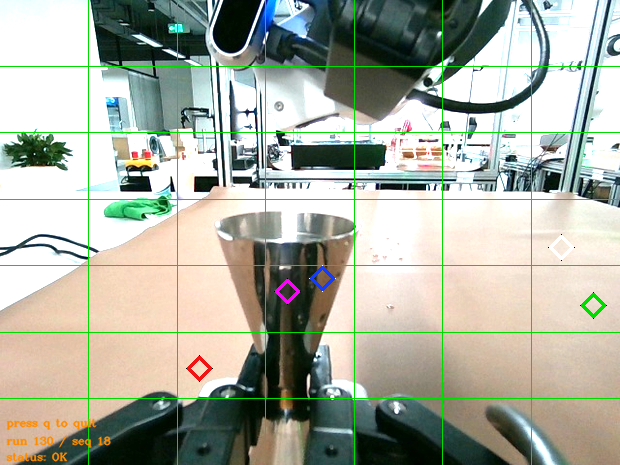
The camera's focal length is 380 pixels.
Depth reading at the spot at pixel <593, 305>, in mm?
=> 465 millimetres
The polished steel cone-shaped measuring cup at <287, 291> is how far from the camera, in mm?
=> 113 millimetres
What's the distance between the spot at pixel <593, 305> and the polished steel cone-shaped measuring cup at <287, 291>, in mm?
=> 507 millimetres
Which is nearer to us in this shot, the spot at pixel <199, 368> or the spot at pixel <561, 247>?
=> the spot at pixel <199, 368>
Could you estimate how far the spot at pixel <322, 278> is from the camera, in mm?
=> 115 millimetres
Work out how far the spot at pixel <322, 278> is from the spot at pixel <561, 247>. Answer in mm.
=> 730 millimetres
